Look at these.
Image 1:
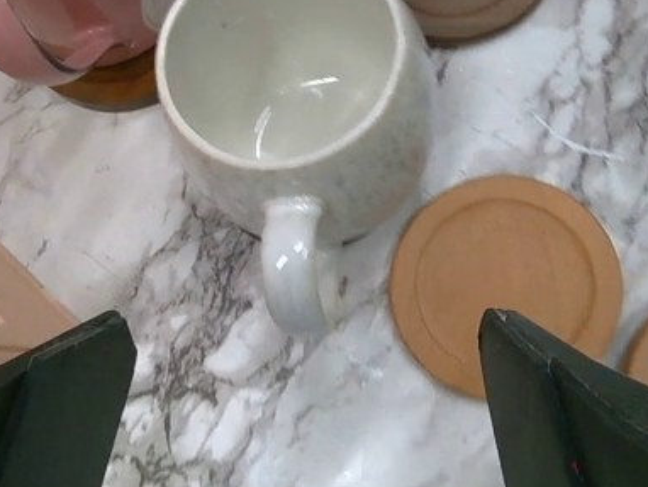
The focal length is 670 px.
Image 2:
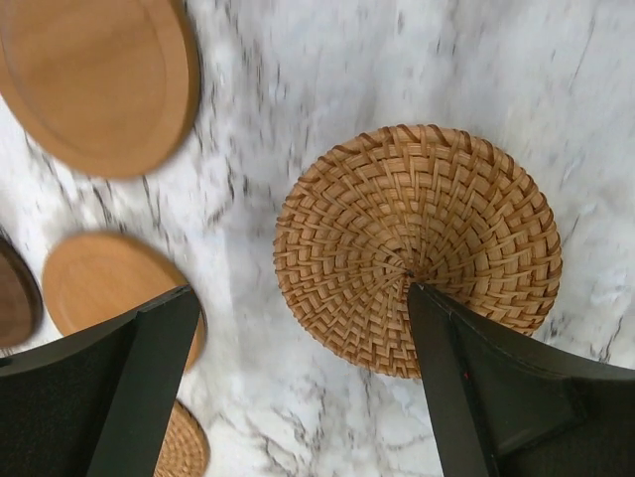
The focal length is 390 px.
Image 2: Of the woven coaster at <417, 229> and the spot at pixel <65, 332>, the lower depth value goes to the woven coaster at <417, 229>.
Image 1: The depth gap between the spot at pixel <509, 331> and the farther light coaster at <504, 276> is 13 cm.
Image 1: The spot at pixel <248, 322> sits 28 cm from the camera.
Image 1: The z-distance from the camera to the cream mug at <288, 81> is 28 cm.
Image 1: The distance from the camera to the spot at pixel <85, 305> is 30 cm.
